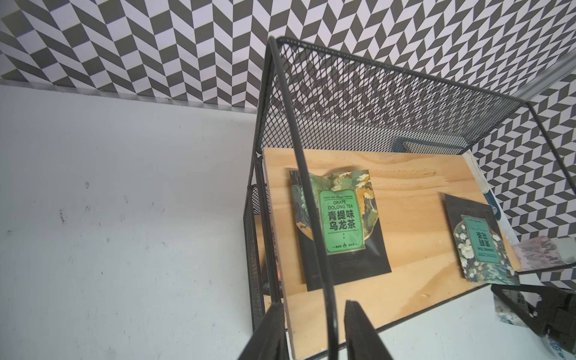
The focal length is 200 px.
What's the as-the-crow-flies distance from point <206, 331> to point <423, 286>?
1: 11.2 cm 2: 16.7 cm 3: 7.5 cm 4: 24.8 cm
4
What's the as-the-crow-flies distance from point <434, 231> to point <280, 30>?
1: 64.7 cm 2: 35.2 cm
2
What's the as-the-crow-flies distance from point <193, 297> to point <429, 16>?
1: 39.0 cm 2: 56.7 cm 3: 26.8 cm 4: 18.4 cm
2
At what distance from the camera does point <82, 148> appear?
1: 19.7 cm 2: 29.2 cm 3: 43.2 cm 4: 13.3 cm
2
